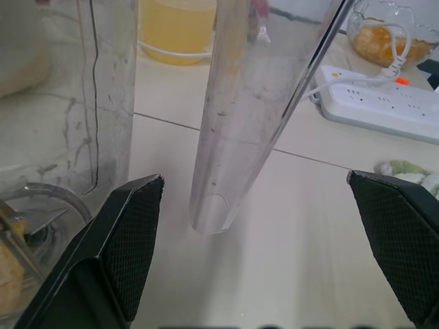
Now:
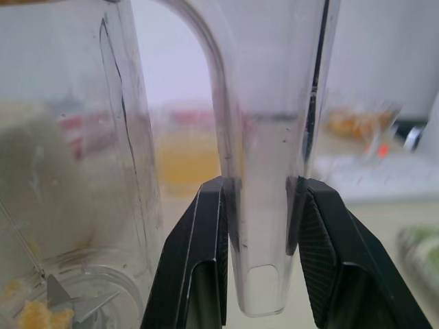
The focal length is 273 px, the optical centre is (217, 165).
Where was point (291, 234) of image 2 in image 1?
on the gripper
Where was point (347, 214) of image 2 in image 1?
on the gripper
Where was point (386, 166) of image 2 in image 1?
[399, 95]
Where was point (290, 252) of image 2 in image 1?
on the gripper
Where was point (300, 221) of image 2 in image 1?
on the gripper
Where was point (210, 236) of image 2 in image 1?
on the gripper
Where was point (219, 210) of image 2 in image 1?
on the gripper
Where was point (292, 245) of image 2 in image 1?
on the gripper
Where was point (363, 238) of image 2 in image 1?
on the gripper
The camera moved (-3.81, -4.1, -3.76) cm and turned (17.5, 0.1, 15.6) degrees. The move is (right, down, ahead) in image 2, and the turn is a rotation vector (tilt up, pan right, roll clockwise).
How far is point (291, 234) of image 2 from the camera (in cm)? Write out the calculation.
Same point in image 1: it moves with the camera, so can't triangulate
Depth ≈ 8.4 cm
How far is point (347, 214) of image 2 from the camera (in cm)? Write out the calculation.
Same point in image 1: it moves with the camera, so can't triangulate
Depth ≈ 7.0 cm
